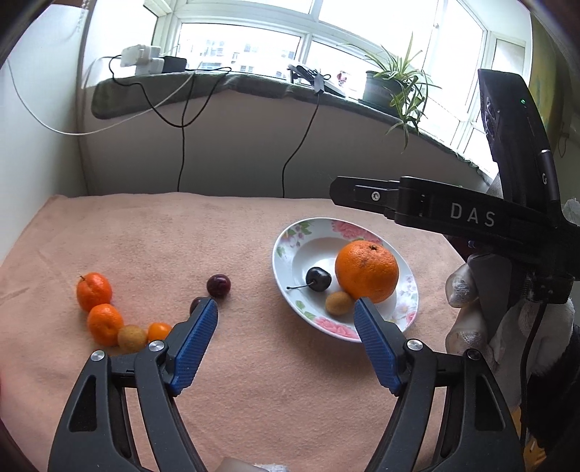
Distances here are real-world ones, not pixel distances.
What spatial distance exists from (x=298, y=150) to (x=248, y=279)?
0.343 m

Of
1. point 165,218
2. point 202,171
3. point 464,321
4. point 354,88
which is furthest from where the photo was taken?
point 354,88

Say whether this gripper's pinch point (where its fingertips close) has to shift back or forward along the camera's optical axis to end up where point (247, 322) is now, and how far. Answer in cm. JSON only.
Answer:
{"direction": "forward", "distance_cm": 6.7}

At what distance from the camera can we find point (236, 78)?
0.334 meters

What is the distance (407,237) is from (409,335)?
8.89 inches

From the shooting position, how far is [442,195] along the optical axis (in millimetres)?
69

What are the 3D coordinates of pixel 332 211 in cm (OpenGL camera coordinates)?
(8.2, 5.3, -38.3)

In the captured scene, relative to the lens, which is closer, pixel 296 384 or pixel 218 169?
pixel 296 384

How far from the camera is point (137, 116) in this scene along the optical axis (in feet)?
1.050

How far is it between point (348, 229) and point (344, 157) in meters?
0.286

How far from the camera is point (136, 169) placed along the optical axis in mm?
389

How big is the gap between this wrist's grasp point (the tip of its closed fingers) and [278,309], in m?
0.092

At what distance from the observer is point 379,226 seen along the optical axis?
0.384 m

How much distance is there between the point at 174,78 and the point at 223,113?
13.1cm

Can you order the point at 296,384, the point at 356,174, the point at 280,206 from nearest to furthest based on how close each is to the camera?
the point at 296,384 → the point at 280,206 → the point at 356,174

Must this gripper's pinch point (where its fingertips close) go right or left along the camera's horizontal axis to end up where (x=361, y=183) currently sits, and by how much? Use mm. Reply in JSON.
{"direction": "right", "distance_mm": 45}

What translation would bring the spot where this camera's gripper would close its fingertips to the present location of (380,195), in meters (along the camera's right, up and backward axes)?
(0.050, 0.059, 0.023)

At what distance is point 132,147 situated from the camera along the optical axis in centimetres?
35.6

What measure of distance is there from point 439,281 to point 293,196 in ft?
1.245

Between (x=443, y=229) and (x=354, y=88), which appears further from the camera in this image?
(x=354, y=88)

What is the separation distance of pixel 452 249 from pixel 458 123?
1.893 metres

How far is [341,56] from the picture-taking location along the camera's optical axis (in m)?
0.915

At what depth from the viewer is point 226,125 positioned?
1.283 ft

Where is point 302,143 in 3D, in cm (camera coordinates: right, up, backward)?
(3.8, 21.7, -45.9)

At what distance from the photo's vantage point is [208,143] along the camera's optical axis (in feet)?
1.322

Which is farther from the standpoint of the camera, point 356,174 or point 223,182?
point 356,174

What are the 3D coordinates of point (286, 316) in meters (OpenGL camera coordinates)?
(0.001, -0.074, -0.212)
